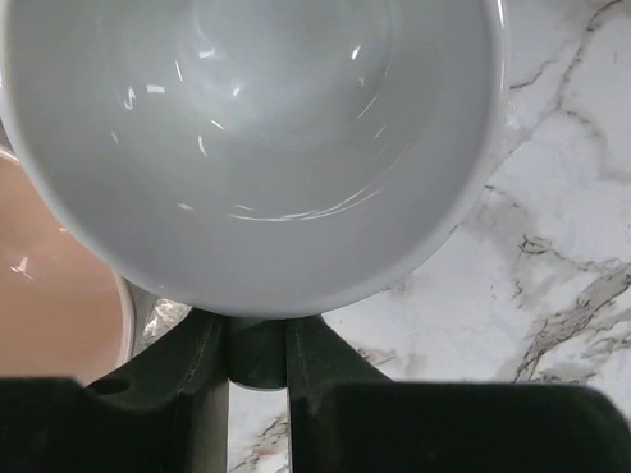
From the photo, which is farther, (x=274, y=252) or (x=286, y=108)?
(x=286, y=108)

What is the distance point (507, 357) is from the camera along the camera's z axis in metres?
0.238

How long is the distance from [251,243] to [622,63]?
170 millimetres

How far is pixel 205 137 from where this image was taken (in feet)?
0.430

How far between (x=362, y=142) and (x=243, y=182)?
0.105 feet

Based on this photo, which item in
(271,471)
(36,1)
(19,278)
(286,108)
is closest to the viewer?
(36,1)

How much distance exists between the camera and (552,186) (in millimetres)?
212

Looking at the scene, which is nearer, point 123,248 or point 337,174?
point 123,248

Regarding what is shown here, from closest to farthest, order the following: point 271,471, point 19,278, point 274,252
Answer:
point 274,252, point 19,278, point 271,471

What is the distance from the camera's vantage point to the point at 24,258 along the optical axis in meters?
0.197

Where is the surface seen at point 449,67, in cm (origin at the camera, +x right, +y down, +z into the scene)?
(2.8, -3.5, 10.4)

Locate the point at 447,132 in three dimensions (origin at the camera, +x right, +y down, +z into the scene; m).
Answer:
(0.027, -0.021, 0.104)

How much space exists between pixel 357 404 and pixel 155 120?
0.106 meters

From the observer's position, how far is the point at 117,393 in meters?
0.069

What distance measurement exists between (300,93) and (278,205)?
0.033 m

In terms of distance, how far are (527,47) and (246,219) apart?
0.137 metres

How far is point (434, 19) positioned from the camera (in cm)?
10.7

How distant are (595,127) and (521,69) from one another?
1.58 inches

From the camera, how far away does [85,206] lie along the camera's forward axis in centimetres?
9.7

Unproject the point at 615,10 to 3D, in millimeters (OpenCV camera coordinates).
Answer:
(111, -84, 191)

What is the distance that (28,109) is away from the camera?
0.288ft

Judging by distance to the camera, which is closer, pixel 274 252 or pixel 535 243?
pixel 274 252

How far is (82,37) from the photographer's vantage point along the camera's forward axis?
9.9 centimetres
